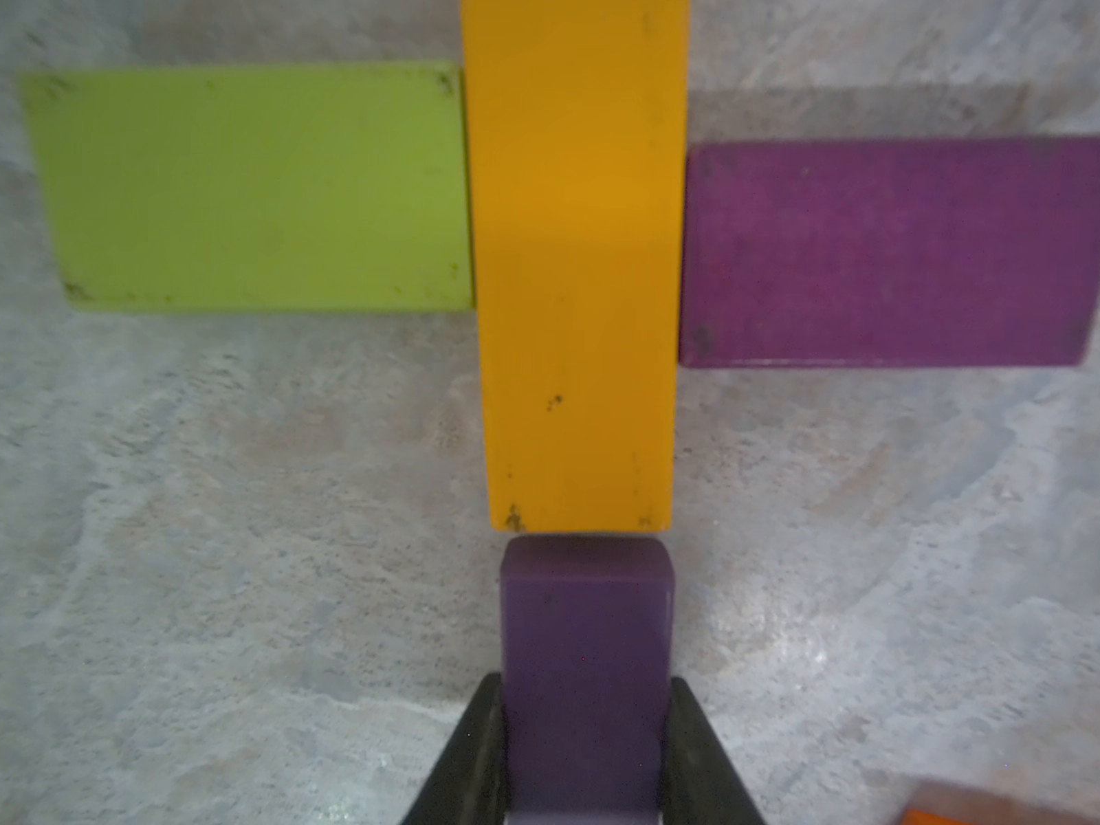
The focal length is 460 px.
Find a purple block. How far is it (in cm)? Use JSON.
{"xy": [873, 253], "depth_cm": 6.3}
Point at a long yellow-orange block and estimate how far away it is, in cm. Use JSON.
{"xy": [575, 73], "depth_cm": 5.8}
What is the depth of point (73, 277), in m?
0.07
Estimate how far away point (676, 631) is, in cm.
9.2
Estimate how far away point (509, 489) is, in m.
0.07
